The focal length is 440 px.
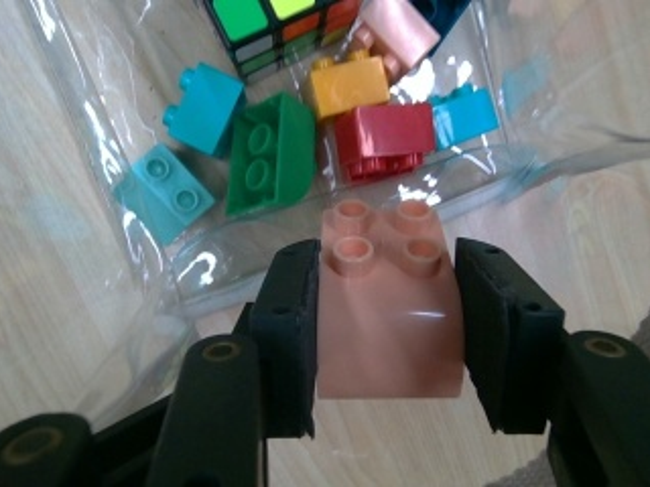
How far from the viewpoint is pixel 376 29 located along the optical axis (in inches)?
7.14

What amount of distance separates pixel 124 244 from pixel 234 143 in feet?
0.246

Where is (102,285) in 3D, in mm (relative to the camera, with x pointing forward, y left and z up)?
(212, 103, -19)

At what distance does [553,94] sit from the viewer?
0.229m

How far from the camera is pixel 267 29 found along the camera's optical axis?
15.2cm

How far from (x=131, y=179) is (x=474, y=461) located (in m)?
0.236

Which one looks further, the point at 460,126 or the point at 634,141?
the point at 634,141

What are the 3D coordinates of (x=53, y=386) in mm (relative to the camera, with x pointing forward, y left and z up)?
(215, 127, -68)

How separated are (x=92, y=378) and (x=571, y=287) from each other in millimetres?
258

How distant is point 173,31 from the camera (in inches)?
7.90

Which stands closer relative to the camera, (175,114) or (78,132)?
(175,114)

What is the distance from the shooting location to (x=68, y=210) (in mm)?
206

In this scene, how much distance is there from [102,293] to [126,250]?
0.023 metres

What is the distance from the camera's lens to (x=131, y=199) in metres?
0.191

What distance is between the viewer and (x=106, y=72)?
20.0 centimetres

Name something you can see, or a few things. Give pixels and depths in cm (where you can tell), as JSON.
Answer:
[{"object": "colour cube", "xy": [271, 27], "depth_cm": 15.2}, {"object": "studded toy brick", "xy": [388, 305]}]

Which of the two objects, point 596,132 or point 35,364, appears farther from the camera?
point 596,132

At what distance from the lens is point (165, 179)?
0.181m
